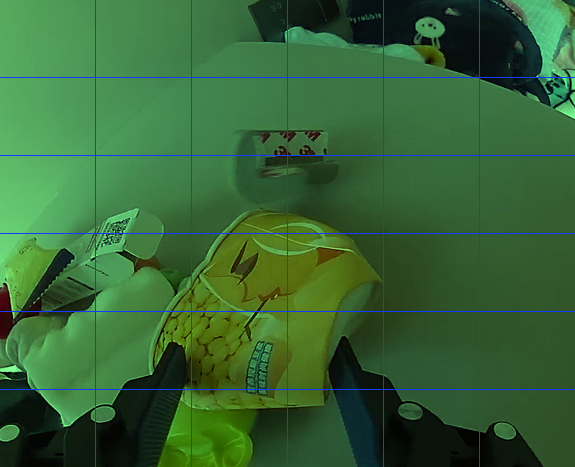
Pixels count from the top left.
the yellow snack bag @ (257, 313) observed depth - 10.8 cm
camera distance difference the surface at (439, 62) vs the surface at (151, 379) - 26.1 cm
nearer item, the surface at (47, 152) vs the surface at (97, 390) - the surface at (97, 390)
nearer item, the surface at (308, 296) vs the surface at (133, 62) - the surface at (308, 296)
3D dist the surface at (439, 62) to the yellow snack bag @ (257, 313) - 39.2 cm
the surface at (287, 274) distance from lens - 11.1 cm
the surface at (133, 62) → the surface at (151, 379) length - 38.2 cm
